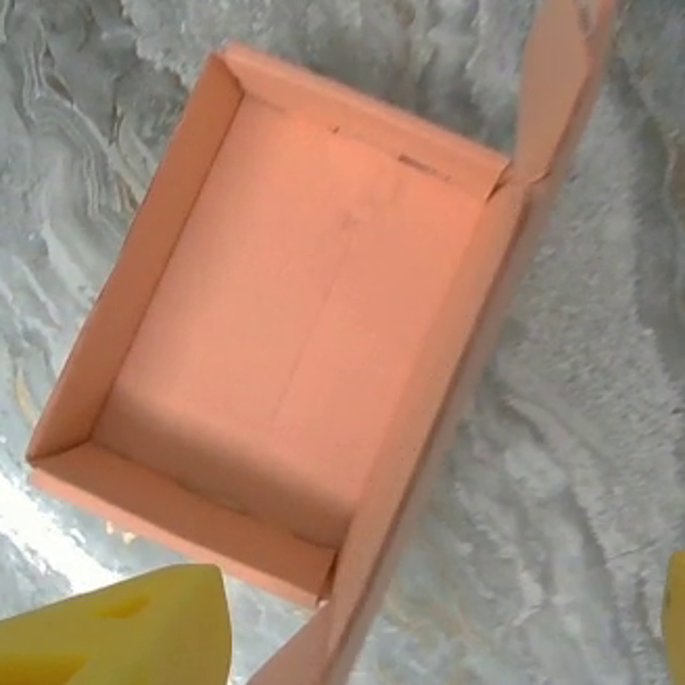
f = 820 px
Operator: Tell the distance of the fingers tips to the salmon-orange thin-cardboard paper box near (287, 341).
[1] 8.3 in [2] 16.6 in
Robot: [1]
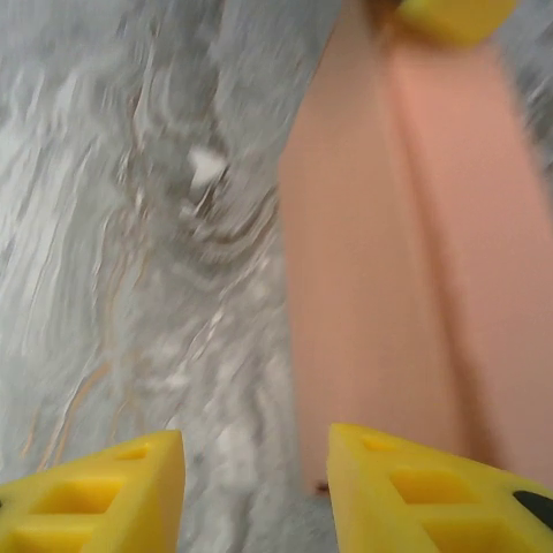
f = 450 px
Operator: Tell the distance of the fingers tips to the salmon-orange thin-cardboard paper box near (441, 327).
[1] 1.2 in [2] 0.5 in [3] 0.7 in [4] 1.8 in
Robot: [4]
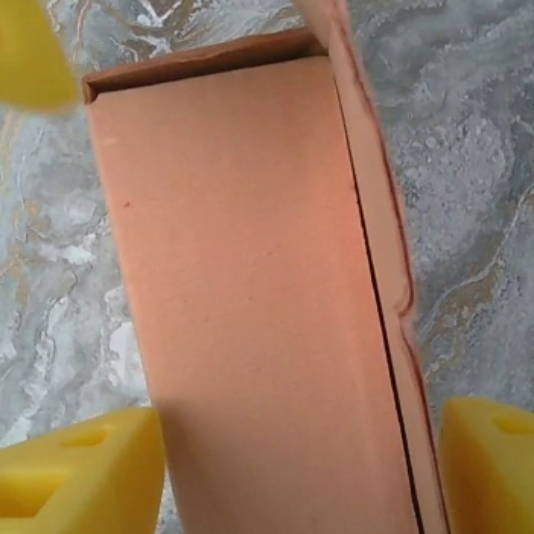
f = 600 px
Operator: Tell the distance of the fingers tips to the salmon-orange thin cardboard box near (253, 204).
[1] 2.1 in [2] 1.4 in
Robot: [2]
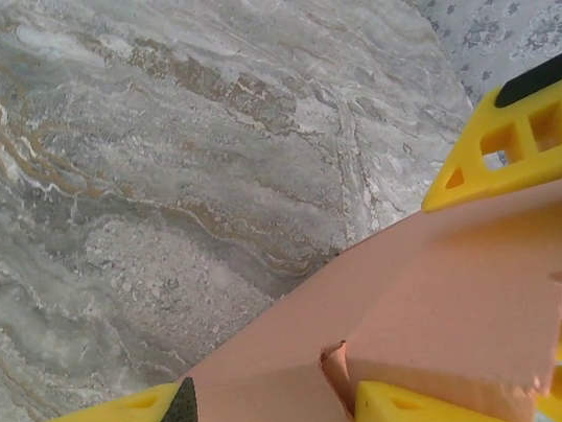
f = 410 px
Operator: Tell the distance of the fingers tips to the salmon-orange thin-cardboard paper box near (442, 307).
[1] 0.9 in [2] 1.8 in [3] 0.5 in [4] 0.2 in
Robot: [2]
